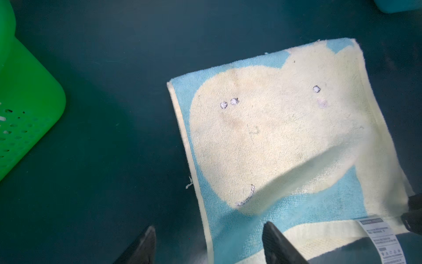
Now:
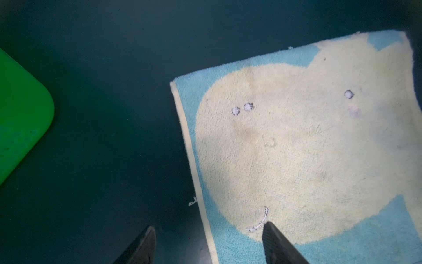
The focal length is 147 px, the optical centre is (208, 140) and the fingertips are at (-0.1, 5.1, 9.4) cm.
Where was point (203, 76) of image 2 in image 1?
[195, 77]
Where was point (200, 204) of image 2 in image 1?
[195, 183]
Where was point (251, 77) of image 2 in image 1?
[235, 77]
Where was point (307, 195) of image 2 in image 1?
[287, 172]
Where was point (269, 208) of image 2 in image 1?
[255, 185]
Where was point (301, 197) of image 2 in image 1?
[282, 174]
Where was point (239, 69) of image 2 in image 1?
[225, 71]
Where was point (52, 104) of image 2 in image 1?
[64, 97]
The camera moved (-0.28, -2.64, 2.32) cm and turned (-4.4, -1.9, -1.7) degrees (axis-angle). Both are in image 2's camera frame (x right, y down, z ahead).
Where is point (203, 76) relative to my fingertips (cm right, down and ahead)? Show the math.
Match in image 1: (195, 77)
Lens distortion: small
With the camera's turn undone = (195, 77) rotated by (4.4, 1.9, 1.7) degrees = (202, 63)
Disparity in y = 63 - 76 = -13 px
Pixels from centre = 63 - 140 = -77 px
Depth = (focal length * move down - pixels from centre * move ahead) / disparity = (147 * (-2.64) - (-77) * 2.32) / (-13) = (-388.08 - (-178.64)) / (-13) = -209.44 / (-13) = 16.1 cm
Right of the camera: about -0.6 cm
Down from the camera: about -6.5 cm
From the fingertips = (right, down, depth) - fingertips = (-0.6, -6.5, 16.1) - (-0.1, 5.1, 9.4) = (-0.5, -11.6, 6.7) cm
If I closed now, would that point be between the fingertips? no
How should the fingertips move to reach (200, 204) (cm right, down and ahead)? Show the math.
Match in image 1: (195, 183)
Lens distortion: small
With the camera's turn undone = (195, 183) rotated by (4.4, 1.9, 1.7) degrees = (199, 171)
Disparity in y = 171 - 204 = -33 px
Pixels from centre = 171 - 140 = 31 px
Depth = (focal length * move down - pixels from centre * move ahead) / disparity = (147 * (-2.64) - 31 * 2.32) / (-33) = (-388.08 - 71.92) / (-33) = -460 / (-33) = 13.9 cm
Right of the camera: about -0.7 cm
Down from the camera: about 5.6 cm
From the fingertips = (right, down, depth) - fingertips = (-0.7, 5.6, 13.9) - (-0.1, 5.1, 9.4) = (-0.6, 0.5, 4.5) cm
If I closed now, would that point be between the fingertips? no
